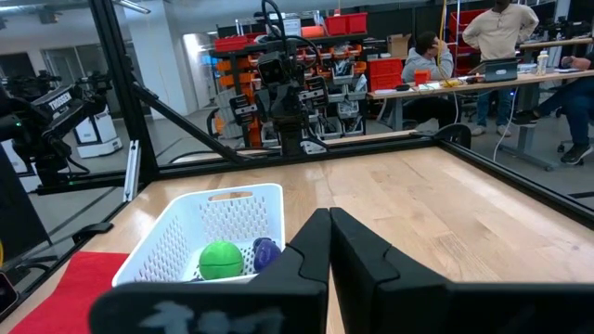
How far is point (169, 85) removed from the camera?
422.2cm

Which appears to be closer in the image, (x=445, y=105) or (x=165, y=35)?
(x=445, y=105)

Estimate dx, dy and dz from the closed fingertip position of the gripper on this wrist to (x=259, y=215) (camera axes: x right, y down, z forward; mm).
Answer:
(-62, 43, 280)

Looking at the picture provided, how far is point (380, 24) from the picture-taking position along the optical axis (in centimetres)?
344.3

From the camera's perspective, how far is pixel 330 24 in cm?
185.0

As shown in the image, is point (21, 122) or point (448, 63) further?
point (448, 63)

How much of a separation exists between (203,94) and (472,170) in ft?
14.199

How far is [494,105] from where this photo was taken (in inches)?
116.52

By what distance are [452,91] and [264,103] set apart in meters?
1.702

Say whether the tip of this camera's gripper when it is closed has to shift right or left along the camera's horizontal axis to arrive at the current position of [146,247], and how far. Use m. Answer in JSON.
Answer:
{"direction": "left", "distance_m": 0.169}

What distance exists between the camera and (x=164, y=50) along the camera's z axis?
4.114 meters

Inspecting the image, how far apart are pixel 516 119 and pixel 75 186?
8.905 ft

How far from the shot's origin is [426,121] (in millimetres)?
2308

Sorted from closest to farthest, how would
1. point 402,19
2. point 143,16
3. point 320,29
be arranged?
point 320,29 → point 402,19 → point 143,16

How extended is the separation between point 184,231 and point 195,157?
0.439 metres

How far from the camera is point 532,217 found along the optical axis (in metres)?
0.404

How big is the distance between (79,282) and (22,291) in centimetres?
8.2

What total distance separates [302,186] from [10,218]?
2043 mm

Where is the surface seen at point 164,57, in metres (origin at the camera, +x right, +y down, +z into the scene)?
(-1.849, -1.505, 4.137)

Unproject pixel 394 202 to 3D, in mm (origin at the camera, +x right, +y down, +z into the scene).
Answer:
(154, 57, 487)

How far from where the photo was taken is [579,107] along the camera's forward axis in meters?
2.157

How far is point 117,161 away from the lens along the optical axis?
10.165 feet

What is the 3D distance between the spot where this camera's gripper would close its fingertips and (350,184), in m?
0.470

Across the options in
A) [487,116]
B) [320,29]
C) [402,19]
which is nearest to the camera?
[320,29]

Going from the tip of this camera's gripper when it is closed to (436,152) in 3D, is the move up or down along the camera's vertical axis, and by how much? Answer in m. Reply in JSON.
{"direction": "up", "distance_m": 0.051}

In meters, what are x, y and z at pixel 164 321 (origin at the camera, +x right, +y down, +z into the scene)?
(-0.017, 0.019, 0.037)

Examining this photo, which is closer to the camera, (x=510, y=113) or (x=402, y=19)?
(x=510, y=113)
